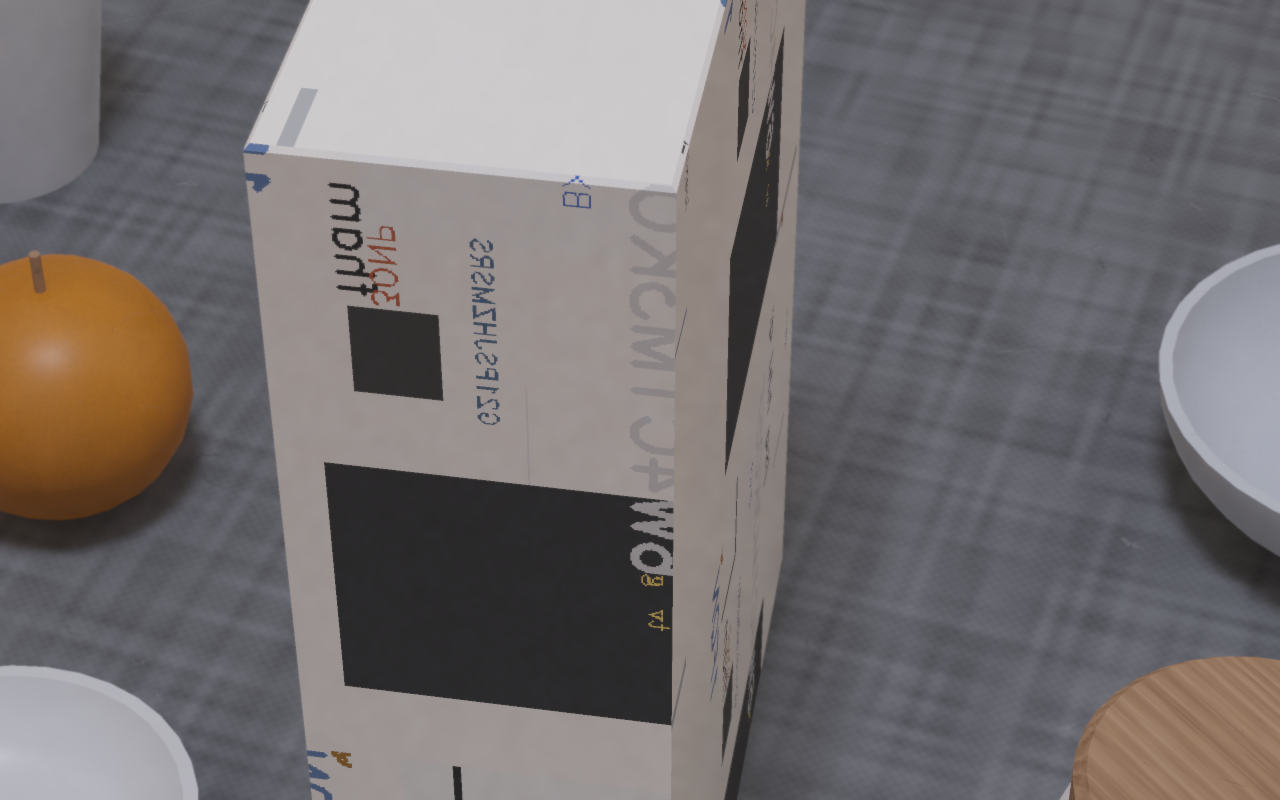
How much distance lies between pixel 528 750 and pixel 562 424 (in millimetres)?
72

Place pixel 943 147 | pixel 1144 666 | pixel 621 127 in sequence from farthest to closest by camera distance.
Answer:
pixel 943 147 → pixel 1144 666 → pixel 621 127

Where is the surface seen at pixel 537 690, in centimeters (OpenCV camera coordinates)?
(-1.6, 4.7, 48.7)

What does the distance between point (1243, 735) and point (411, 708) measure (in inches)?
5.25

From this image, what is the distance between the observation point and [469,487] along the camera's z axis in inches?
18.12

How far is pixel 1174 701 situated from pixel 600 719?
0.091 meters

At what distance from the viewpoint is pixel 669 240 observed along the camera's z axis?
0.423 m

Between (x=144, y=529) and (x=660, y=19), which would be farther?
(x=144, y=529)

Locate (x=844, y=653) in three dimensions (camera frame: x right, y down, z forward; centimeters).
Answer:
(4.5, 5.6, 66.7)

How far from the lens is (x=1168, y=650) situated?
2.192ft

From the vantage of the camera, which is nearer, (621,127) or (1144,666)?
(621,127)

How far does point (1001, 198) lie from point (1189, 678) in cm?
32.5

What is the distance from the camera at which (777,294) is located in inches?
23.61

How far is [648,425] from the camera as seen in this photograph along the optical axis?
0.446m

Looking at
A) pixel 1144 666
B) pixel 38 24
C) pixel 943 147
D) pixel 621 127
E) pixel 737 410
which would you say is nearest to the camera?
pixel 621 127

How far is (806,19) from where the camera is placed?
0.857 metres

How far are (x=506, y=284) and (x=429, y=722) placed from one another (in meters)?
0.095

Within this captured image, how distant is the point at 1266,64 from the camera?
84.0cm

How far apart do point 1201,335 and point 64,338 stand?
0.859 ft

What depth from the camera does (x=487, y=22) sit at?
448 millimetres

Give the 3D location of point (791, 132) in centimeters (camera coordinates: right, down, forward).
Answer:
(3.0, -5.2, 59.2)

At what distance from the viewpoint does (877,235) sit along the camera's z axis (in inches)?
30.75
